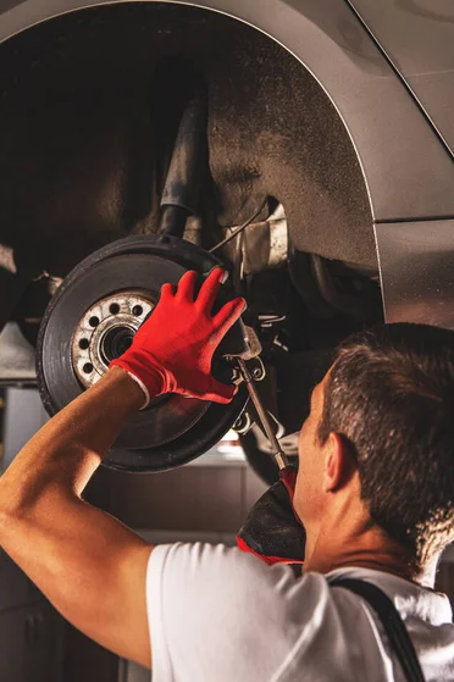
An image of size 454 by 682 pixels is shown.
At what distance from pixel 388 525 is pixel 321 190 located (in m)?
0.58

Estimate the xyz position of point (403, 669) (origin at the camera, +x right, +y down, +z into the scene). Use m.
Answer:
(0.15, 0.28, 0.63)

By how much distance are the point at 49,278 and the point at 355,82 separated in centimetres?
88

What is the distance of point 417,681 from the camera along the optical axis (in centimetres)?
62

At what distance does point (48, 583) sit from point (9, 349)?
106 centimetres

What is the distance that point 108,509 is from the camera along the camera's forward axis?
15.1 ft

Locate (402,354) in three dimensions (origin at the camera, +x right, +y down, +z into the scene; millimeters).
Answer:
(181, 14, 751)

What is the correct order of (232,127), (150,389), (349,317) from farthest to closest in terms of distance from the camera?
1. (349,317)
2. (232,127)
3. (150,389)

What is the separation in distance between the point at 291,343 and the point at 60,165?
1.89 ft

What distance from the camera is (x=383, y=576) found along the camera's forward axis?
684 mm

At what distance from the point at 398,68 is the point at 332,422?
0.46m

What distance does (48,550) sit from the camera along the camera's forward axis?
0.69 metres

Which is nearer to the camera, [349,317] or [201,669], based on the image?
[201,669]

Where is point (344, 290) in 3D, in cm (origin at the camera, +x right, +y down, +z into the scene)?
(22, -9, 135)

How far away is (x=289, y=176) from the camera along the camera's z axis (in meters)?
1.19

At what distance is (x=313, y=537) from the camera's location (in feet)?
2.61

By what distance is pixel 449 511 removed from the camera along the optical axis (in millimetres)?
730

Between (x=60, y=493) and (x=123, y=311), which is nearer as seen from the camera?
(x=60, y=493)

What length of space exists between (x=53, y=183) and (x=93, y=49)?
296 mm

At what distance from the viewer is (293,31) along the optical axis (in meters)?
0.94

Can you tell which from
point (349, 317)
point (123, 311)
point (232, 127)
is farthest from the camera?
point (349, 317)

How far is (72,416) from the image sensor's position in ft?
2.57

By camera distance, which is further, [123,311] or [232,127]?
[232,127]
